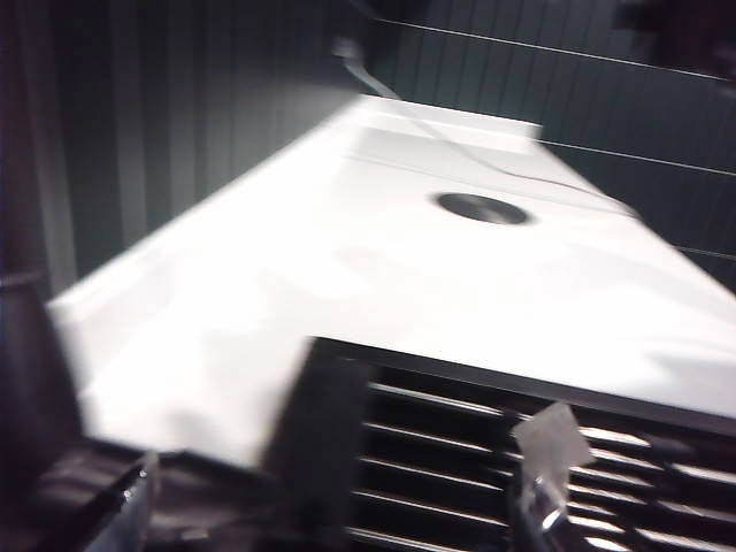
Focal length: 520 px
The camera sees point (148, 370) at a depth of 32.9 cm.
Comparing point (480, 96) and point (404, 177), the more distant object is point (480, 96).
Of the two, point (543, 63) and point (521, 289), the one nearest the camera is point (521, 289).
